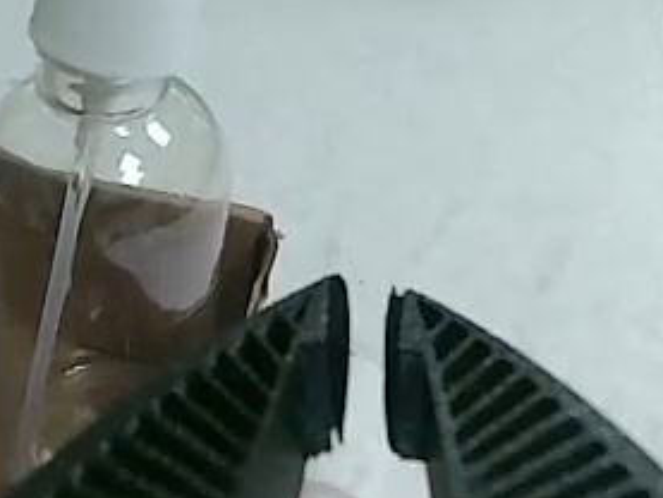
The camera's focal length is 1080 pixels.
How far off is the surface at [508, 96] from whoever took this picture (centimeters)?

I'd estimate 34.4cm.

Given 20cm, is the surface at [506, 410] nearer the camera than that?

Yes

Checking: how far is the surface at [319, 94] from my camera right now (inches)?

It's roughly 13.1in from the lens.

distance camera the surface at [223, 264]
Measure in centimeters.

Maybe 22.0cm.

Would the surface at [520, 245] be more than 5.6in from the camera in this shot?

Yes

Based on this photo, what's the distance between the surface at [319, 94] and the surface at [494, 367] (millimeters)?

Straight line: 226mm.

